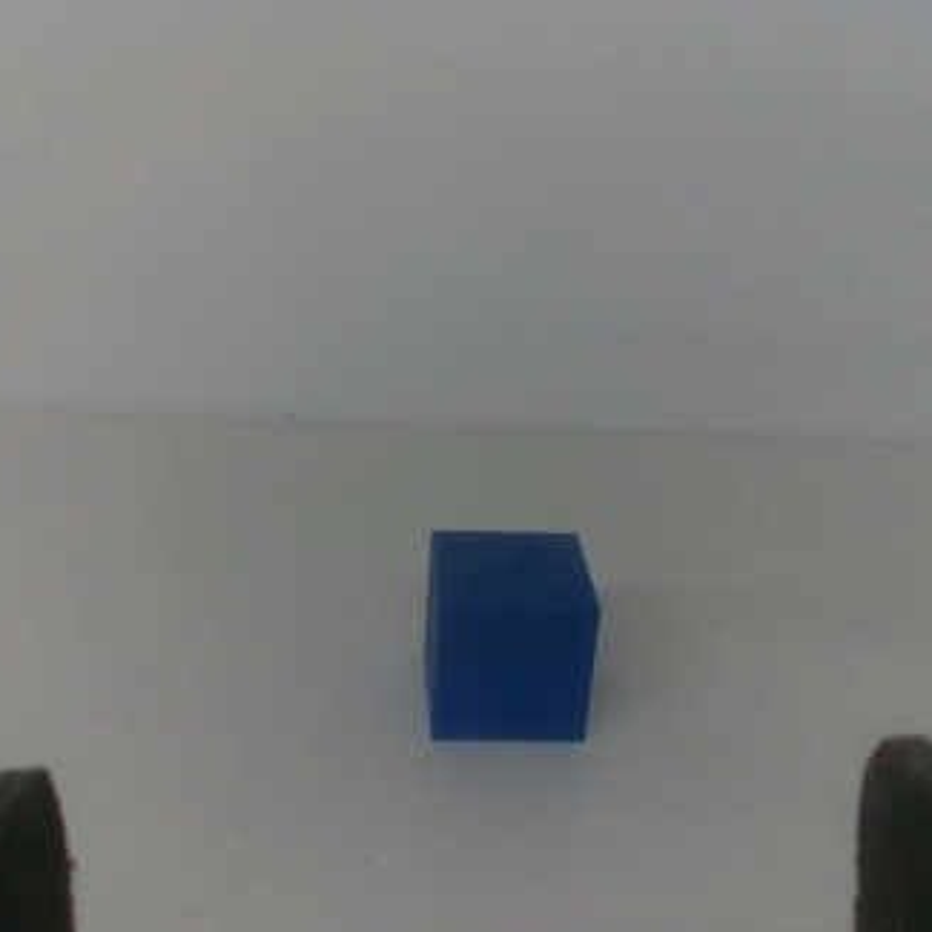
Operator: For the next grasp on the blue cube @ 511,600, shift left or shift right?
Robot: right
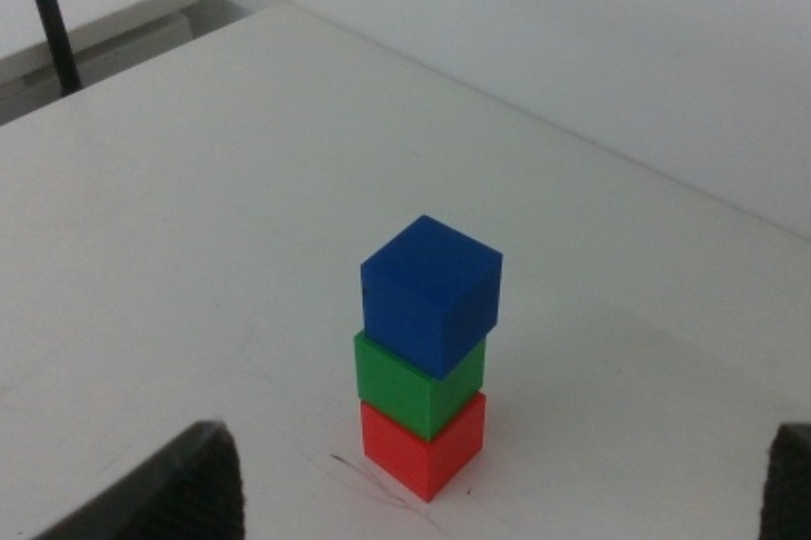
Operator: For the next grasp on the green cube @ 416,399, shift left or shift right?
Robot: left
